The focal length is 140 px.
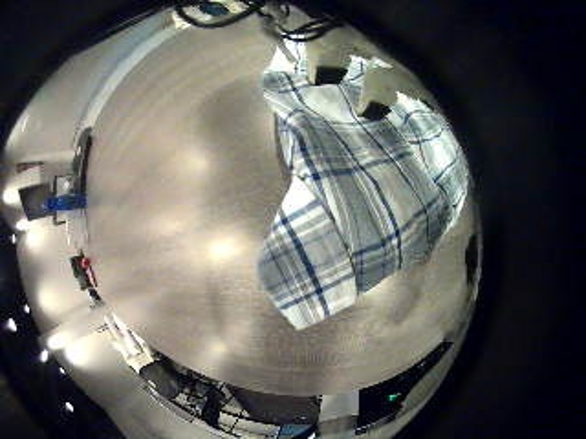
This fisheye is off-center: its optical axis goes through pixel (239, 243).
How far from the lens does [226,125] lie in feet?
0.35

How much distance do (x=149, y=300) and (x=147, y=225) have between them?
15.7 centimetres

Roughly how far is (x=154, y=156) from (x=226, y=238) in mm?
158

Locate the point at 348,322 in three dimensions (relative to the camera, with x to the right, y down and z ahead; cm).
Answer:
(10.8, 7.8, 9.8)

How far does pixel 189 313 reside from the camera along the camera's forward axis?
0.18 metres

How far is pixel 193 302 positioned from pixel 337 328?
0.576 ft

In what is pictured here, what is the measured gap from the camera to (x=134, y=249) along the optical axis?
213 mm

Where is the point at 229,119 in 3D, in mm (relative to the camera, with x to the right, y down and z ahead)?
(-9, -120, 103)

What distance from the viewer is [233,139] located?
4.23 inches

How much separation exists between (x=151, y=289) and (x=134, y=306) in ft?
0.51

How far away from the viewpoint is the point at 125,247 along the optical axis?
0.23m

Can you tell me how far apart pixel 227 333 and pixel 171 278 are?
11.0cm

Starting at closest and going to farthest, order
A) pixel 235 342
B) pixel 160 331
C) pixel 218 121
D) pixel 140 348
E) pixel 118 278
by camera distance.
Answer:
pixel 218 121
pixel 235 342
pixel 160 331
pixel 118 278
pixel 140 348

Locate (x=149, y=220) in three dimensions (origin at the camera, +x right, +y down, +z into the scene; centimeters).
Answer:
(-13.1, -3.4, 17.7)

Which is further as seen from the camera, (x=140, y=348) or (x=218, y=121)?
(x=140, y=348)

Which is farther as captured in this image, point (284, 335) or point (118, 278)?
point (118, 278)

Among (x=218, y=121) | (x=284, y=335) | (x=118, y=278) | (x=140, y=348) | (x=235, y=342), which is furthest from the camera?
(x=140, y=348)

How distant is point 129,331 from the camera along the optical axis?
4.518 feet

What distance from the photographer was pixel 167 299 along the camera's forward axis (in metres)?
0.20

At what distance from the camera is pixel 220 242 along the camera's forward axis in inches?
5.29

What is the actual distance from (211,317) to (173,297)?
0.07m

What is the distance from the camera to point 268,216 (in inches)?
4.36

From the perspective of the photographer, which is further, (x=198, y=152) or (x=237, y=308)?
(x=237, y=308)
